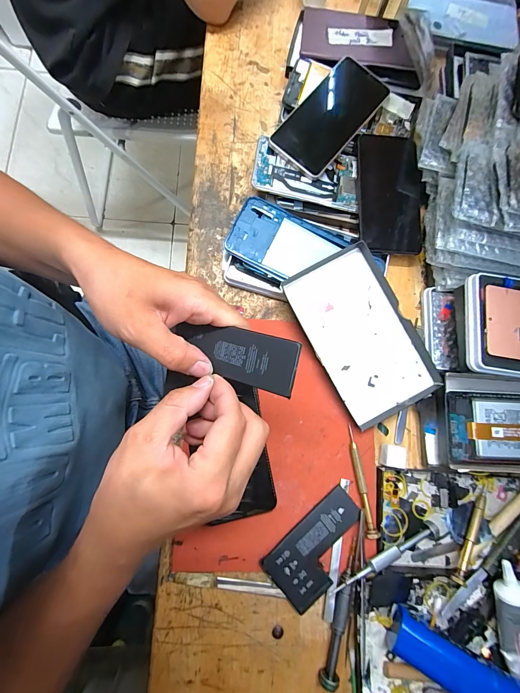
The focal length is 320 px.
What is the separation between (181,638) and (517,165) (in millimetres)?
533

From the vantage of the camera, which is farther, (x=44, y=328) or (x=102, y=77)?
(x=102, y=77)

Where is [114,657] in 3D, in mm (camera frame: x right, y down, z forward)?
(-198, 423, 432)

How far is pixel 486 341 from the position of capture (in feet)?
0.984

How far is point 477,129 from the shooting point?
1.069 ft

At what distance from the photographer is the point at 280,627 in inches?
12.02

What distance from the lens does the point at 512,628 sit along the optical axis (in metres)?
0.288

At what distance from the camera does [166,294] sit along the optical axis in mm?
223

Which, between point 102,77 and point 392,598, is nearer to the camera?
point 392,598

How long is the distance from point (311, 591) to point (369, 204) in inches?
16.66

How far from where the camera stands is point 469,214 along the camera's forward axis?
0.992 feet

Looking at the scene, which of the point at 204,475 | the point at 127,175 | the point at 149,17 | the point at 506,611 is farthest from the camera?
the point at 127,175

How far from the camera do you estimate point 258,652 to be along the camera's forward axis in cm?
29.9

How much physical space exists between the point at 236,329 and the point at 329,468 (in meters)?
0.193

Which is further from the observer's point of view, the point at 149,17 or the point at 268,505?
the point at 149,17

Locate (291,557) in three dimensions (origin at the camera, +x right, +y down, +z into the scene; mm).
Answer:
(31, 205, 309)

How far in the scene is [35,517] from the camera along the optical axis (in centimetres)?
27.5

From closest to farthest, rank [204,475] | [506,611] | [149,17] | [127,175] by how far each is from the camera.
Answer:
[204,475] → [506,611] → [149,17] → [127,175]

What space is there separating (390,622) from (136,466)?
29.8 cm

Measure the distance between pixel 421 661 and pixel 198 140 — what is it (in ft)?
1.941

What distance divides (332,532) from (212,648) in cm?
15.3

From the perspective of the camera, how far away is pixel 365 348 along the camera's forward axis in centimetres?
35.2

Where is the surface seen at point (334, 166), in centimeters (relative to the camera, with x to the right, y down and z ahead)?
(9.2, -22.3, 39.3)
